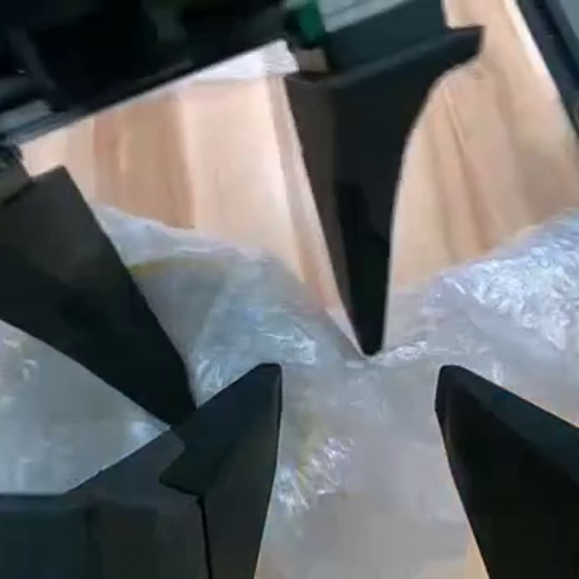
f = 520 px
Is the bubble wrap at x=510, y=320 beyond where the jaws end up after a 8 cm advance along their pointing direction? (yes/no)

No.

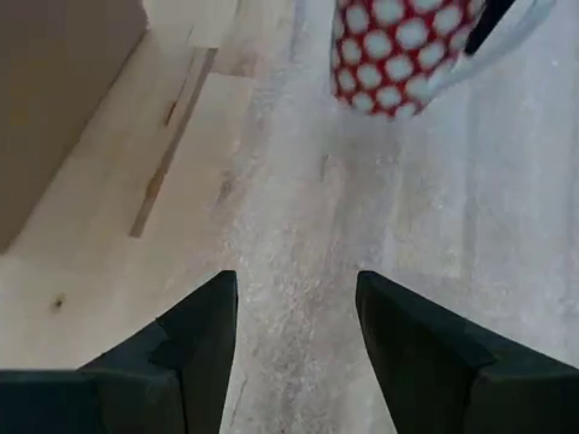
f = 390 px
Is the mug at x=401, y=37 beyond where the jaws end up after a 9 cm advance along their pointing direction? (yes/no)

Yes.

